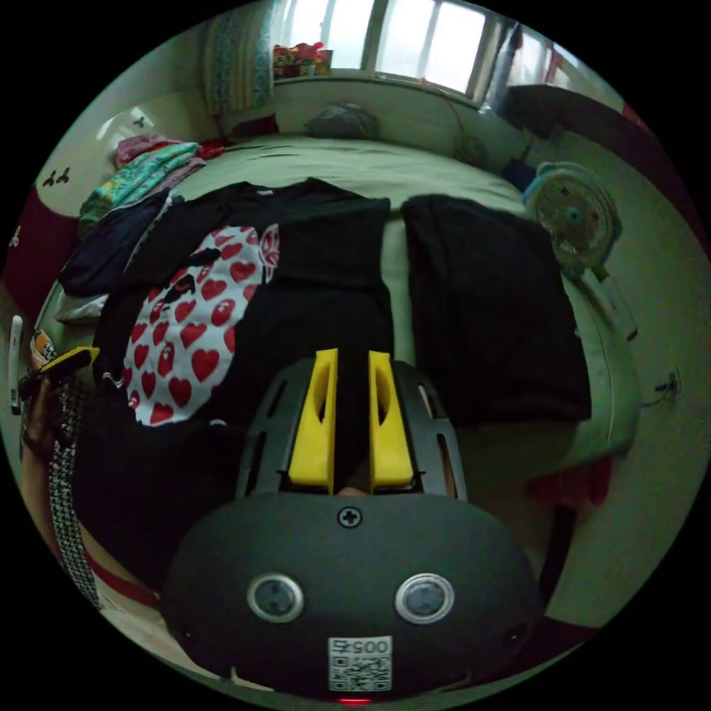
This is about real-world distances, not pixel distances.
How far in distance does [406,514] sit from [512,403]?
6.45 inches

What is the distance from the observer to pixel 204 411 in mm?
194

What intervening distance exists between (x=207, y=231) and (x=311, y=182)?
0.831ft

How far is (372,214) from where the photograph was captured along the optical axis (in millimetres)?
302

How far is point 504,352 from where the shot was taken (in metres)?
0.15

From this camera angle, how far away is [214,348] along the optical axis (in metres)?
0.20

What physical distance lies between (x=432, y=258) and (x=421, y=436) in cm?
20.8

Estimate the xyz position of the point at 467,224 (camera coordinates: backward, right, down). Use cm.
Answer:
(-22.4, 15.0, -18.8)

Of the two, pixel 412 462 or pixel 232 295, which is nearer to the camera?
pixel 412 462

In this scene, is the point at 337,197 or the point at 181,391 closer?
the point at 181,391

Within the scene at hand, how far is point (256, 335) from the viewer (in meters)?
0.22

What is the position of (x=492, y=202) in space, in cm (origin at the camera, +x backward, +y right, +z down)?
(-48.5, 45.0, -53.2)

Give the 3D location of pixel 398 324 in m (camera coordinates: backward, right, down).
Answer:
(-0.240, 0.048, -0.044)

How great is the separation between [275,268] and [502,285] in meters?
0.29

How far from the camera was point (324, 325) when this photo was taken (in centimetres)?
23.1

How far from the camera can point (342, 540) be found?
39 millimetres

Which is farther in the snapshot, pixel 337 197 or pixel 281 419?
pixel 337 197

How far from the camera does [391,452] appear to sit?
6.8cm

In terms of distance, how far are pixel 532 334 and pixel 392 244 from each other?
0.790 ft

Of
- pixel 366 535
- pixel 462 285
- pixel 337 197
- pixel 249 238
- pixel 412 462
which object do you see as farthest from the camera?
pixel 337 197

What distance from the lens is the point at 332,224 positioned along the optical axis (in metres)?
0.29

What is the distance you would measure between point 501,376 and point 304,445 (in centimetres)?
16.5

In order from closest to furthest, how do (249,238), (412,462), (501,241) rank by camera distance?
(412,462)
(501,241)
(249,238)
